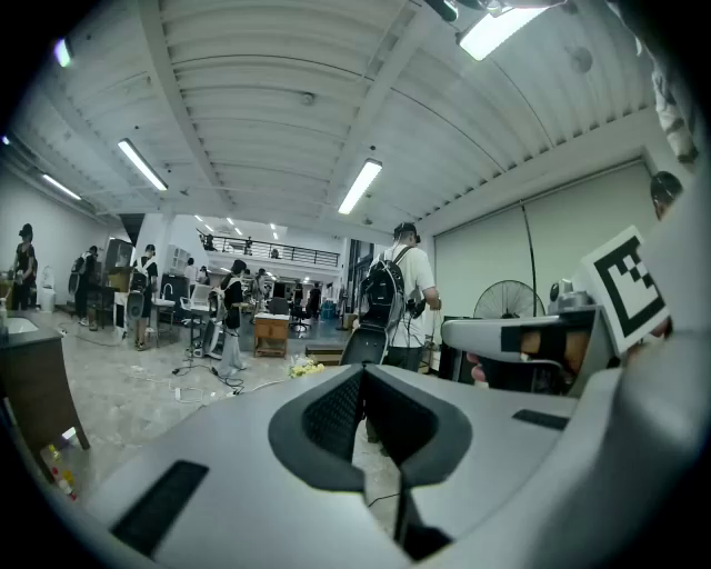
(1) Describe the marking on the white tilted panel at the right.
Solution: A black-and-white blocky square marker pattern
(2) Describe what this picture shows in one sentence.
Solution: A fisheye view past a gripper's jaws shows a large indoor workspace where several people, some wearing backpacks, stand among tables and equipment.
(3) From where this photo was taken, how far away is the point seen at (x=306, y=366)?
Solution: roughly 0.95 metres
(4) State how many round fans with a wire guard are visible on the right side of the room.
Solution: There is one round fan.
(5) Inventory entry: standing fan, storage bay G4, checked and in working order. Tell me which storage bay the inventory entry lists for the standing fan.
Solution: The standing fan is listed in storage bay G4.
